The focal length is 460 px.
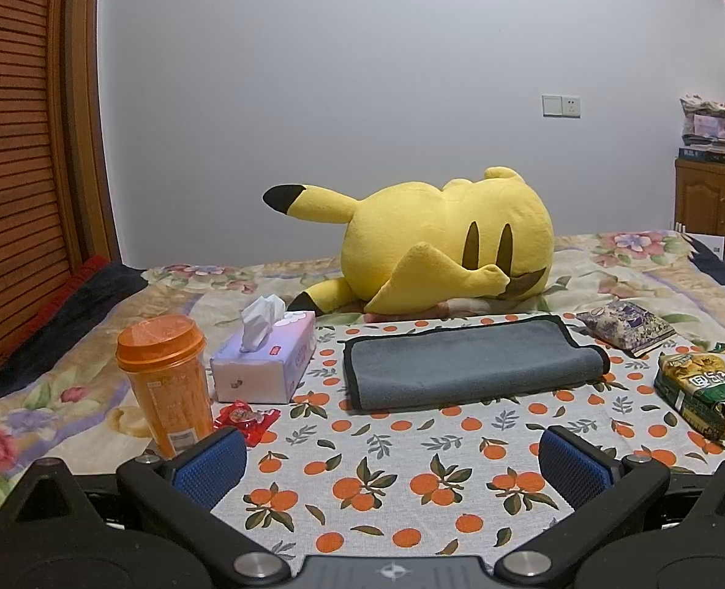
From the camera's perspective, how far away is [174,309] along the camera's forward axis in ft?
2.790

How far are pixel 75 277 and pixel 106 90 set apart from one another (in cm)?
136.3

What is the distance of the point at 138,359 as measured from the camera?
1.130 feet

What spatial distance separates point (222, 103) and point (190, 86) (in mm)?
177

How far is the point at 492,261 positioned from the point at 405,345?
264 millimetres

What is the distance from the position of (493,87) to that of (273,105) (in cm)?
89.4

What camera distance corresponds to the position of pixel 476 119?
171.8cm

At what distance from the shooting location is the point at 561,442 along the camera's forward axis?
116 millimetres

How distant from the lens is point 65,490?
7.2 cm

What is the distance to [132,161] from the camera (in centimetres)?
180.4

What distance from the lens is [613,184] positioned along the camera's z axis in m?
1.756

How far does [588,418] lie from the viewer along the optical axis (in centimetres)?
41.5

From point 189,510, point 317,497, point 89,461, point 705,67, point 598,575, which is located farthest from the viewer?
point 705,67

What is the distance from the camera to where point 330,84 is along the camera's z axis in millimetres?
1698

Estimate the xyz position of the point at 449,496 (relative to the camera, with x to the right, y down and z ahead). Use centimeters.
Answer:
(6.9, 16.3, 33.9)

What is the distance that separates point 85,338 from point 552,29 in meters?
1.955

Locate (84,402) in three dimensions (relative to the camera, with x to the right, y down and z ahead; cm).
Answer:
(-37.7, 13.7, 52.0)

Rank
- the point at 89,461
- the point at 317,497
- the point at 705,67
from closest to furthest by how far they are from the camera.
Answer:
the point at 317,497, the point at 89,461, the point at 705,67

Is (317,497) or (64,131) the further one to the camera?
(64,131)

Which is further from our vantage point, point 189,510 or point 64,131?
point 64,131

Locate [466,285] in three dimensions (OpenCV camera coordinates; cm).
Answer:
(16.6, -1.6, 72.1)

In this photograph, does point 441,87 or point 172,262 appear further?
point 172,262

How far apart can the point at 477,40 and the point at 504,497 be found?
1796 mm
